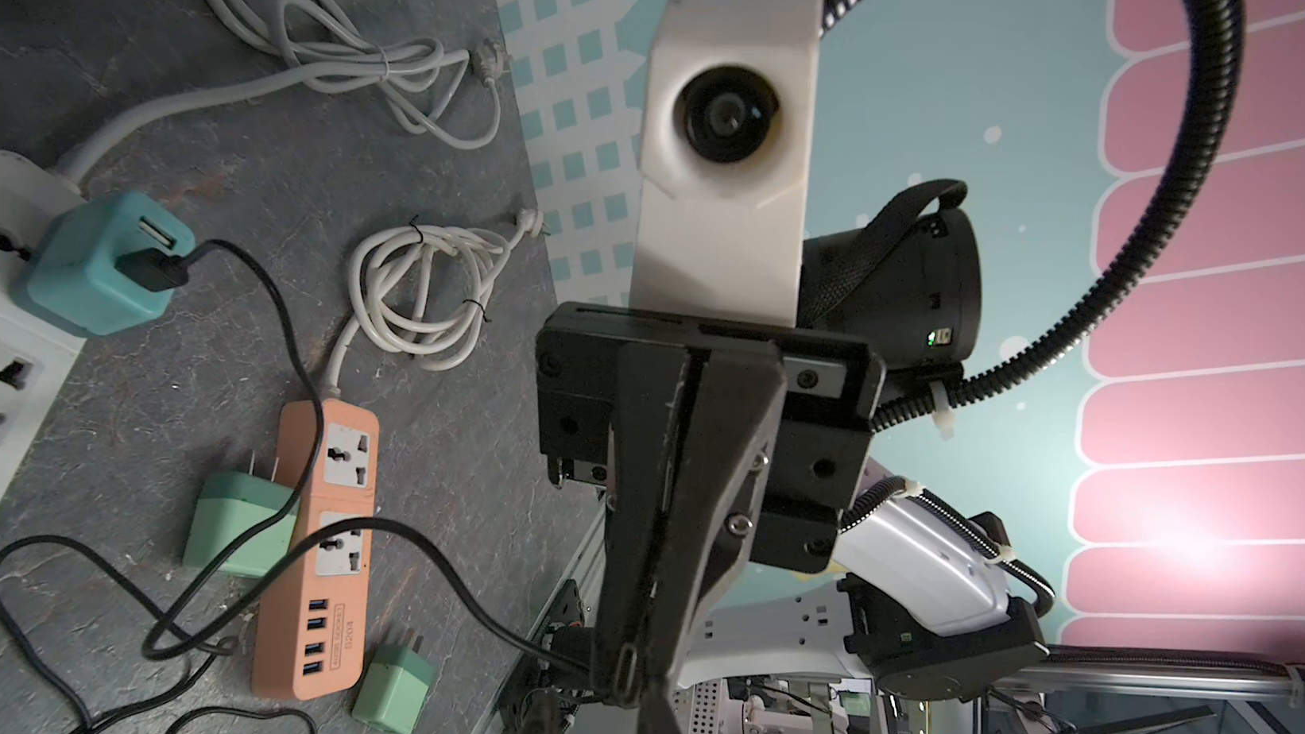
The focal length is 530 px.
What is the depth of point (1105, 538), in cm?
67.8
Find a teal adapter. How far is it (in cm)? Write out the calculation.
Pixel: (72, 289)
Edge pixels: (69, 331), (149, 199)
Apparent span = √((149 - 69)² + (331 - 199)²) = 154 px
Real span ≈ 5.4 cm
Distance = focal length · real span / apparent span = 530 · 5.4 / 154 = 18.6 cm
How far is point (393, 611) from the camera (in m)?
0.39
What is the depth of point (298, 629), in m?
0.29
